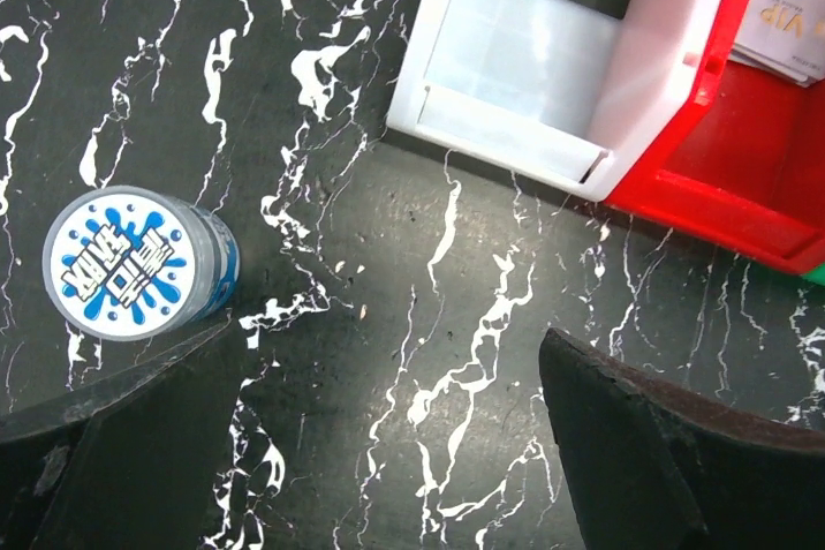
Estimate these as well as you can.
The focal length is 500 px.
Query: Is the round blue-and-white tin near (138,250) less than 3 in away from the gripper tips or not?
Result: No.
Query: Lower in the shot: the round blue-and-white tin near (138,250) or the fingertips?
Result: The fingertips.
